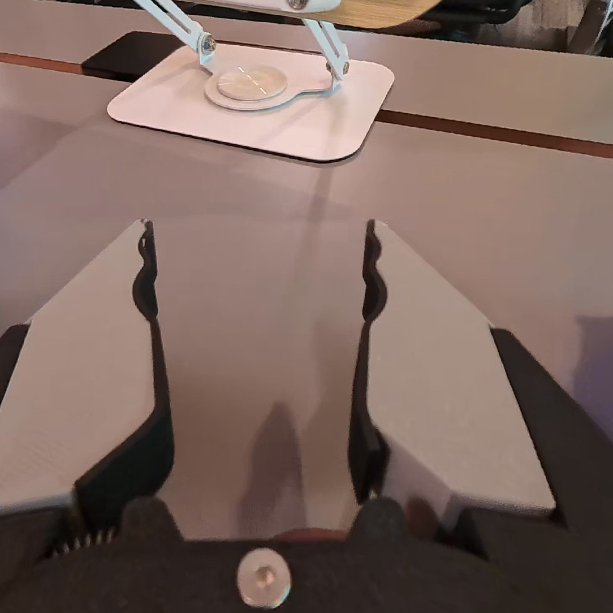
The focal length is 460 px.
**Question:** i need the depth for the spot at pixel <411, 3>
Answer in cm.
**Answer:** 21.6

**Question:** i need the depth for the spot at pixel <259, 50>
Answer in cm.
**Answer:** 43.7

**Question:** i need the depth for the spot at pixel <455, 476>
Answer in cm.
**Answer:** 6.9

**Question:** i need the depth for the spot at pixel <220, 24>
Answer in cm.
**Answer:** 49.8

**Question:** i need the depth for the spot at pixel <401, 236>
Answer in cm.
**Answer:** 28.3

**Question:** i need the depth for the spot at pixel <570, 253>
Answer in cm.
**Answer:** 27.6

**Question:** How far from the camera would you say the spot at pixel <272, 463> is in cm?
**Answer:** 19.6

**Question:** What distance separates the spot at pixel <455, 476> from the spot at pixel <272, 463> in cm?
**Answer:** 13.8

